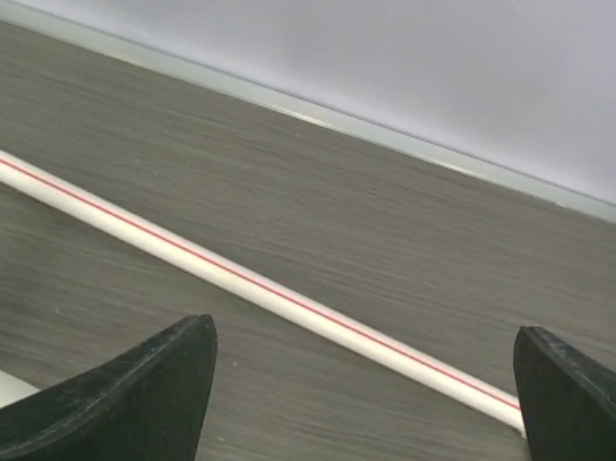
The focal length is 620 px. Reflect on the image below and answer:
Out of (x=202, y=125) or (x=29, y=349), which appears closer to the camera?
(x=29, y=349)

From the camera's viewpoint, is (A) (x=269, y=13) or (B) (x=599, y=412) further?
(A) (x=269, y=13)

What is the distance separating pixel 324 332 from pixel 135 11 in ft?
1.22

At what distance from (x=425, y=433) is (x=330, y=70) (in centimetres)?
36.6

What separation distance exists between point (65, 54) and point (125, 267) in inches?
9.44

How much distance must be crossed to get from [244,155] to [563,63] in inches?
12.31

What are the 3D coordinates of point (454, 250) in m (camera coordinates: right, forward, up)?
(0.148, 0.613, -0.020)

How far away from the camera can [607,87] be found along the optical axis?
549mm

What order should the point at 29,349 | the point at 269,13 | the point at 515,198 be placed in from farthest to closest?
the point at 515,198, the point at 269,13, the point at 29,349

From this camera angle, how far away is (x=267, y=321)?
55.7 cm

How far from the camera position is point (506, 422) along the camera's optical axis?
53.5cm

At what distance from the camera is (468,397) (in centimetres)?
53.0

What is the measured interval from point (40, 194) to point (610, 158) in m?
0.55

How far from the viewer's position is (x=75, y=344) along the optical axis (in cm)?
52.7

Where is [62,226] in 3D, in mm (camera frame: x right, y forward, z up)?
(-215, 570, 3)

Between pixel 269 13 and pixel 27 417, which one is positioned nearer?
pixel 27 417

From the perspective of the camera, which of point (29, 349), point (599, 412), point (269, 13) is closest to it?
point (599, 412)

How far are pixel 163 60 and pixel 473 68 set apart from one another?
31.6 cm

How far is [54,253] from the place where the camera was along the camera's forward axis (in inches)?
22.02

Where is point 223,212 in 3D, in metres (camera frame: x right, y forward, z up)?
(-0.078, 0.597, 0.016)

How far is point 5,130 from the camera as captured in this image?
1.984 ft

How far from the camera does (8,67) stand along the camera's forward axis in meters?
0.63

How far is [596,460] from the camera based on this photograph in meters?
0.09
